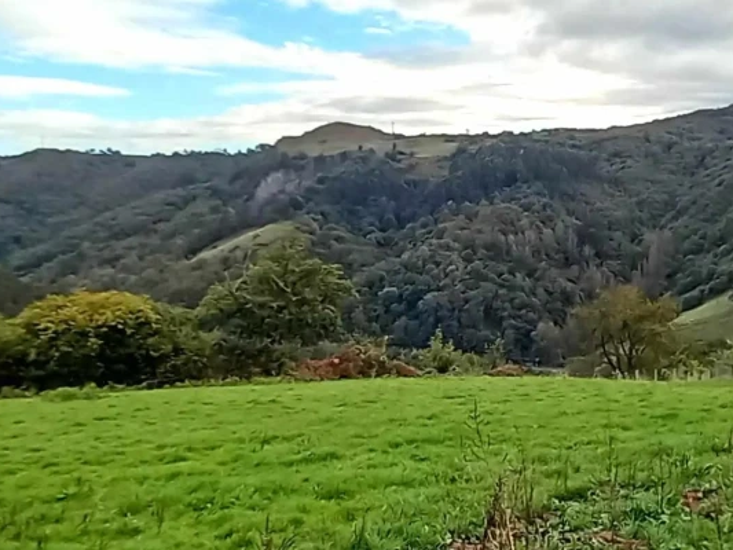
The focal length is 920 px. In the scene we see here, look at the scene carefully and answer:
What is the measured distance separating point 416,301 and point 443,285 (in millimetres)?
2518

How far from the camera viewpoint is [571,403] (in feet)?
45.3

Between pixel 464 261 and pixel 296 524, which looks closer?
pixel 296 524

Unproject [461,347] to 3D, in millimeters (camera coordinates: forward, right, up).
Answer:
(54617, 5636, -4291)

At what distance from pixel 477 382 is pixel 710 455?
28.2 feet

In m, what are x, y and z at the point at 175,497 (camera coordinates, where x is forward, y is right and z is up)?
(8.02, -1.67, -1.95)

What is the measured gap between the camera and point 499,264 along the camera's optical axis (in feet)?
221

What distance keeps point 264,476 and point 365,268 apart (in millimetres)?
63375

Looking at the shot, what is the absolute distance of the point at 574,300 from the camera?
65.6 metres

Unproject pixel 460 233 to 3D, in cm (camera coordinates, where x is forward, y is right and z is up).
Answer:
(7480, 761, 341)

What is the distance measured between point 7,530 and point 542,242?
7043cm

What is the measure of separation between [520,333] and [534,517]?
5275 cm

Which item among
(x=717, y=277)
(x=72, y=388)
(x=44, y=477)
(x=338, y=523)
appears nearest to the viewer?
(x=338, y=523)

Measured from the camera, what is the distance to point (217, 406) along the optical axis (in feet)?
47.5

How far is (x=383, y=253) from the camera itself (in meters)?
79.3

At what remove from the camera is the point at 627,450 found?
9.59 metres

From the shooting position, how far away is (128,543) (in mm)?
6640

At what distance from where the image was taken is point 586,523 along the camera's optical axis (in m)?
6.50

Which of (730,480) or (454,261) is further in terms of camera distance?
(454,261)

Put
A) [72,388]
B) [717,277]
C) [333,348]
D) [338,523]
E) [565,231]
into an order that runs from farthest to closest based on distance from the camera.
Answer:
[565,231] → [717,277] → [333,348] → [72,388] → [338,523]

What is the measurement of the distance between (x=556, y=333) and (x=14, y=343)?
133 ft

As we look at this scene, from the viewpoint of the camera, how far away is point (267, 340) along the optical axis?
24.2 meters

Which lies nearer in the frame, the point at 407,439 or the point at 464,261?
the point at 407,439
